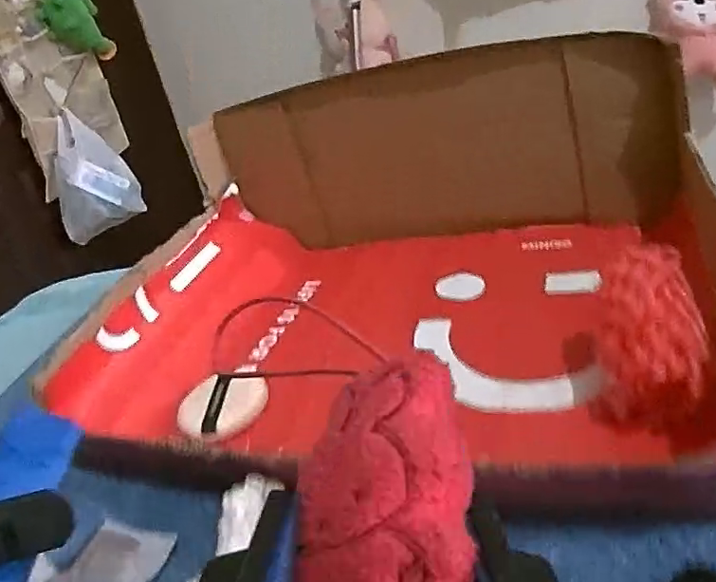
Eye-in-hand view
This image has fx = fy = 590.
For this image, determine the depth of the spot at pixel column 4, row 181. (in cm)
~115.9 cm

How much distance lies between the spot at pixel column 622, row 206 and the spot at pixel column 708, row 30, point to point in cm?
~85.6 cm

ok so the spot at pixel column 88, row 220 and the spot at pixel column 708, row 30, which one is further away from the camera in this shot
the spot at pixel column 88, row 220

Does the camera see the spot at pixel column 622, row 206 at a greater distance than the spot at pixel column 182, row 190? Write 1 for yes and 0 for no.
0

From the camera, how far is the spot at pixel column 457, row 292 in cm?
~36.4 cm

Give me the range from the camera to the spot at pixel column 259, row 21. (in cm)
~138.6 cm

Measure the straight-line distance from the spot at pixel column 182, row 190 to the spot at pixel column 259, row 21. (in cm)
~56.3 cm

